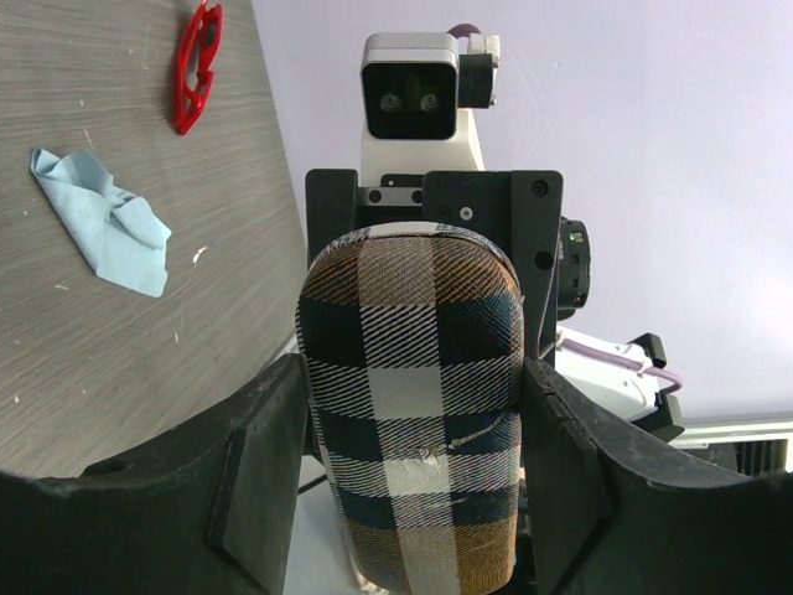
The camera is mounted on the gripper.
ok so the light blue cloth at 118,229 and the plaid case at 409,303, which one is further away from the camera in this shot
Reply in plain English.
Ranking the light blue cloth at 118,229 and the plaid case at 409,303 by depth, the farther comes out as the light blue cloth.
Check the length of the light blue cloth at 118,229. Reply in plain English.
At its longest, the light blue cloth at 118,229 measures roughly 13.1 cm.
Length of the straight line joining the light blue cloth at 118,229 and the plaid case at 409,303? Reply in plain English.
The vector from the light blue cloth at 118,229 to the plaid case at 409,303 has a length of 35.1 cm.
